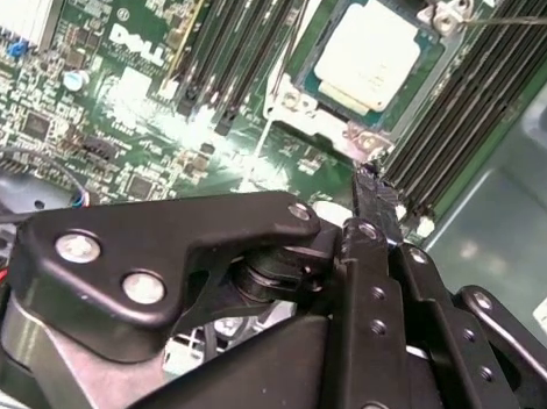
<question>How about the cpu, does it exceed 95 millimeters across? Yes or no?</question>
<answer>No</answer>
